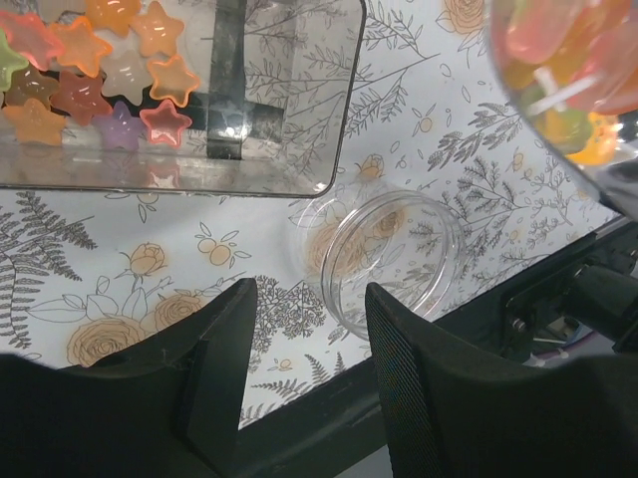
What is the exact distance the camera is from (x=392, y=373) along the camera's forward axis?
0.10 metres

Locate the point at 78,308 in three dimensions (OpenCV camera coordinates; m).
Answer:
(-0.120, 0.034, 0.200)

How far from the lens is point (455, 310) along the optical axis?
13.37 inches

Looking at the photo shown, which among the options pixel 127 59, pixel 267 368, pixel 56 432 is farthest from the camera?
pixel 267 368

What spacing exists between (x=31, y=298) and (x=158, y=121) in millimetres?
107

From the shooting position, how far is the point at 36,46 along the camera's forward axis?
0.14 m

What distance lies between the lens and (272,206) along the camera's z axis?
225mm

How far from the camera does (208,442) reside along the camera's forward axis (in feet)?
0.28

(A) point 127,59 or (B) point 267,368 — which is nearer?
(A) point 127,59

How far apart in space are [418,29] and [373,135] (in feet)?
0.21

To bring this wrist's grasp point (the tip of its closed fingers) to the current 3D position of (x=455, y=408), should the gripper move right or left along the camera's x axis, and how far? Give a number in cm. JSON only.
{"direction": "right", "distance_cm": 2.2}

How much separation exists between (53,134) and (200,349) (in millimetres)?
134

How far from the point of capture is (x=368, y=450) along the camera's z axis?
36.9 centimetres

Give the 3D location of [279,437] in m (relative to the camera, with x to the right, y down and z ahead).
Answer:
(-0.025, 0.155, 0.308)

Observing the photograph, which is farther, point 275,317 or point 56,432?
point 275,317

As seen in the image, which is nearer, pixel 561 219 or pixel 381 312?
pixel 381 312

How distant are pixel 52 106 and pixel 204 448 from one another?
15.0cm

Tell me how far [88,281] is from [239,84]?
125 millimetres

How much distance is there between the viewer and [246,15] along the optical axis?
0.588 ft

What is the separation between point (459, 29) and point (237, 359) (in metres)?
0.23

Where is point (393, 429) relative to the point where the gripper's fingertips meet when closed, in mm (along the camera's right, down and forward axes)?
(21, 28, -54)

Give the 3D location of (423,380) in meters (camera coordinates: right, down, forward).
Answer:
(0.020, 0.025, 0.070)

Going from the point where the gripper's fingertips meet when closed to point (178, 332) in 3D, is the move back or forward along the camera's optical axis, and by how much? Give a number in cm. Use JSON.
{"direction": "back", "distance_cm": 5.7}

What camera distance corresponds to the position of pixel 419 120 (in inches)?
9.60

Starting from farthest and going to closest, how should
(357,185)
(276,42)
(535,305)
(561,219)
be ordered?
1. (535,305)
2. (561,219)
3. (357,185)
4. (276,42)

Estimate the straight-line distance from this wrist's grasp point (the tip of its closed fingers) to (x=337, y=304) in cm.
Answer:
13.1

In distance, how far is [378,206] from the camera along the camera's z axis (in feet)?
0.84
